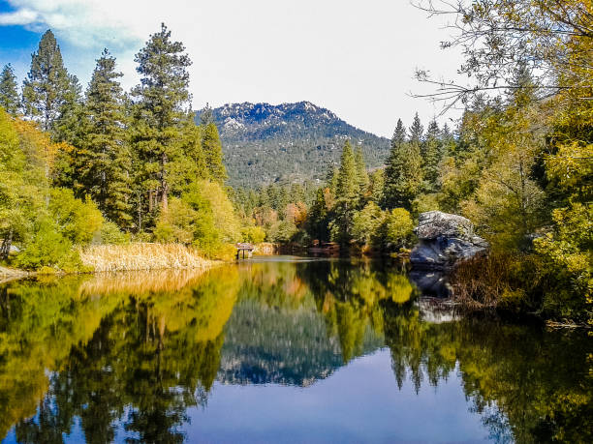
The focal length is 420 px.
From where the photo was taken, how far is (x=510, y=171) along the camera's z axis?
856 inches

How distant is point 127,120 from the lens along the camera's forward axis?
35.2 meters

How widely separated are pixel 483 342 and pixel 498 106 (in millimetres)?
5578

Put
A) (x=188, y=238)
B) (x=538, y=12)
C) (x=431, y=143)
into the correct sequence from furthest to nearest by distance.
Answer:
(x=431, y=143) → (x=188, y=238) → (x=538, y=12)

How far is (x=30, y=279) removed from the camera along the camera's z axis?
68.7 ft

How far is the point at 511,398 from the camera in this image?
6.77m

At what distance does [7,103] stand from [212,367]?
43766 millimetres

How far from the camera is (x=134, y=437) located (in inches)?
209

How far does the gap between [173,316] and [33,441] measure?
25.4 feet

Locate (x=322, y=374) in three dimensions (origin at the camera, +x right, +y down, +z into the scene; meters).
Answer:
(0.53, 3.14, 8.60)

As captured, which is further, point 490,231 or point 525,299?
point 490,231

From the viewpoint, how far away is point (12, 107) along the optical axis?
4094 centimetres

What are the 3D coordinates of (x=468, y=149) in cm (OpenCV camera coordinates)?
(2266, -958, 5528)

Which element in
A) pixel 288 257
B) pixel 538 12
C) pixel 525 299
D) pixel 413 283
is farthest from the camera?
pixel 288 257

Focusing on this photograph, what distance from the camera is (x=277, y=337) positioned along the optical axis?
1152 cm

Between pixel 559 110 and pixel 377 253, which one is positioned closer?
pixel 559 110

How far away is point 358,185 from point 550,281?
54.9 m

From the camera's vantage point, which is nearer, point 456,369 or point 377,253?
point 456,369

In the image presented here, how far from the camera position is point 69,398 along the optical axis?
6.39 meters

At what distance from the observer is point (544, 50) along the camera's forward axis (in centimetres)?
662

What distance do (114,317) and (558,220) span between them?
12.5 metres

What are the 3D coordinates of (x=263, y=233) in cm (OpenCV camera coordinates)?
(-582, 202, 7306)

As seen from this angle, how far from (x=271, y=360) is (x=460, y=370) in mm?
3998
